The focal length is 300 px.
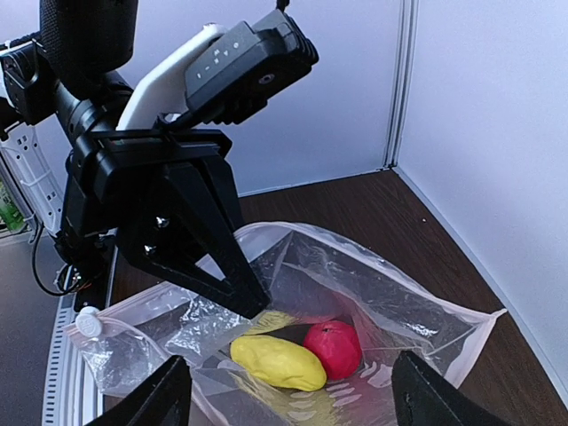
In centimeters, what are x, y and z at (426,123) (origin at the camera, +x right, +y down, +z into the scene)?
(32.7, -20.7, 64.2)

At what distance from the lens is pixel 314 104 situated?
672 mm

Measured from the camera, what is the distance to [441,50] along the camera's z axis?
1.711 ft

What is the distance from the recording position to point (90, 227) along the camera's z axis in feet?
0.40

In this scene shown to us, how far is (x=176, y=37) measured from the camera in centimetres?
48.5

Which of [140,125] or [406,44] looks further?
[406,44]

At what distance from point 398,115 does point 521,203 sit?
41.2 centimetres

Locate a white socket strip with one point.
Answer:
[19,163]

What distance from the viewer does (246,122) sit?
0.65 m

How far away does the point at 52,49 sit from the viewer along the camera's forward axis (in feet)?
0.37

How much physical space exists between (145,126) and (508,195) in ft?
1.83

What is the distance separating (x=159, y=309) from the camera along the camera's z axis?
0.481 ft

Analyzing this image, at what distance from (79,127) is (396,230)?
1.925 ft

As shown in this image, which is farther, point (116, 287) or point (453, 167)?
point (453, 167)

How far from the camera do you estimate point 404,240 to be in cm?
58.1

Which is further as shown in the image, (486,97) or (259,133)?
(259,133)

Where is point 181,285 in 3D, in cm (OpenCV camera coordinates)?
(-5.4, 3.7, 14.2)

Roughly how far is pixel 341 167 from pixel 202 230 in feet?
2.37
